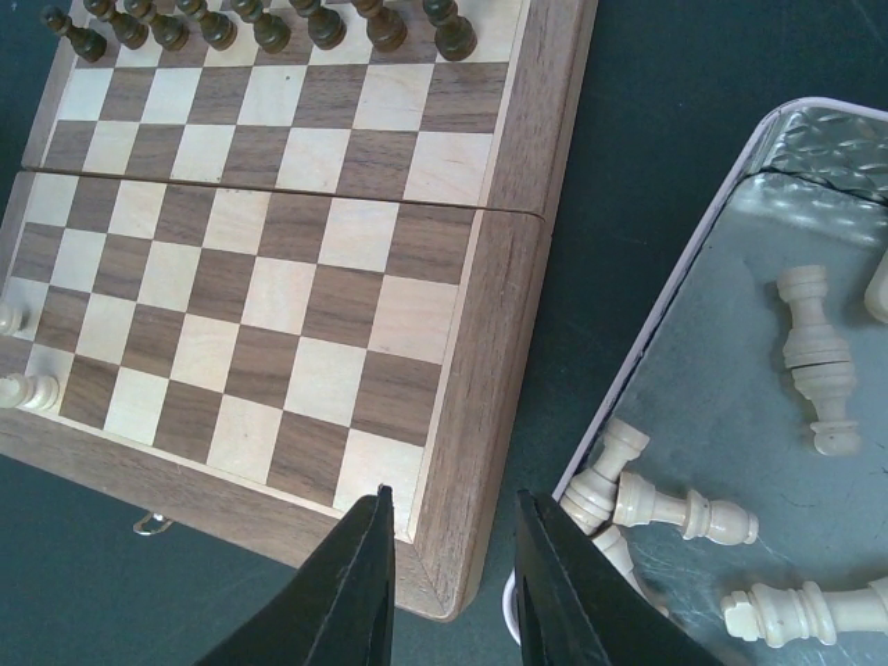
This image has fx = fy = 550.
The pawn at (88, 42) sits on which side of the fingers, left or right?
Answer: Left
Is the board at (292, 243) left or right of the gripper, and by how much? Answer in mm. Roughly is fine.
Answer: 66 mm to the left
Need depth of the pawn at (88, 42) from the camera. Answer in mm. Roughly is fine.
Answer: 279 mm
Give the vertical distance between the gripper's pointing direction and the pawn at (88, 42) in the hand-mounted camera view. Answer in mm. Roughly is fine.
Answer: 86 mm up
